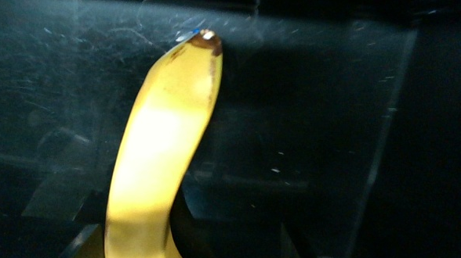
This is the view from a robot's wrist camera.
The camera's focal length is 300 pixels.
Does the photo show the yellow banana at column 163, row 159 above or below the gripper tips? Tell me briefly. In the photo, the yellow banana at column 163, row 159 is above the gripper tips.
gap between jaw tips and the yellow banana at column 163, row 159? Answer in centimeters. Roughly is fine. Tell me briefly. About 5 cm from the yellow banana at column 163, row 159.
